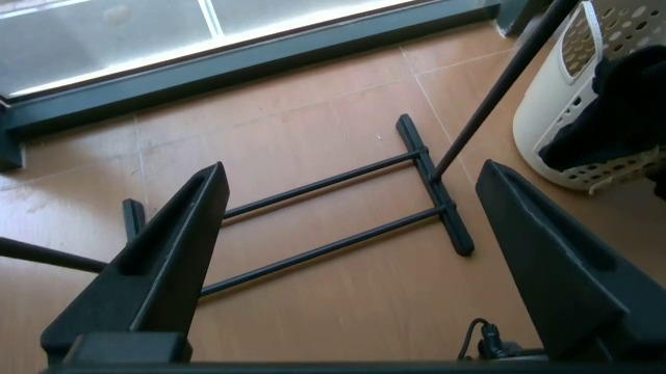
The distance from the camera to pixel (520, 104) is 52.1 centimetres.
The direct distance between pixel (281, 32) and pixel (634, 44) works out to 47.8 centimetres.
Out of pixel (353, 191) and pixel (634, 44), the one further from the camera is pixel (353, 191).
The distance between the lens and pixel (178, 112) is 55.7 centimetres.
